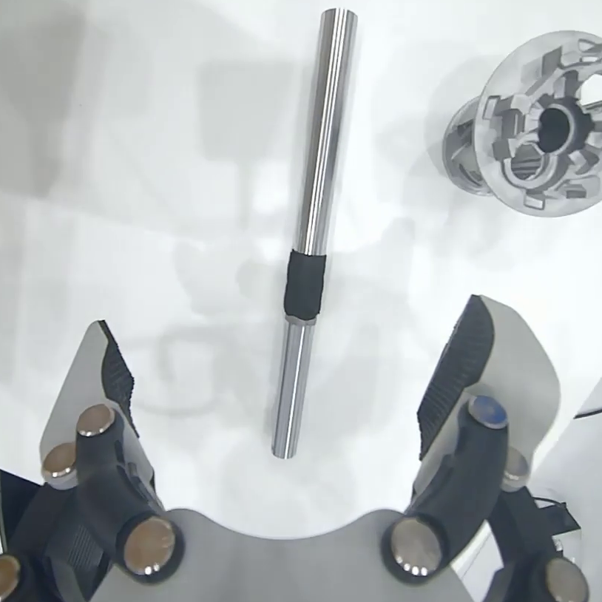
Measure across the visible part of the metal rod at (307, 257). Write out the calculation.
Physical span ≈ 23.0 cm
Endpoints: (282, 458), (339, 9)
Span in the image = √((339 - 282)² + (458 - 9)²) = 453 px
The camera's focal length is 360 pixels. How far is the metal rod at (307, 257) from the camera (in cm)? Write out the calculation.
Depth = focal length · physical span / span in the image = 360 · 23.0 / 453 = 18.3 cm
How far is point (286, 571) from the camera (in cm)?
6.2
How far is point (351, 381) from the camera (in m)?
0.209
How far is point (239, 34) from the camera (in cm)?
16.5
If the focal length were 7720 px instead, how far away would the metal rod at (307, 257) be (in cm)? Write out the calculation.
Depth = focal length · physical span / span in the image = 7720 · 23.0 / 453 = 392.0 cm
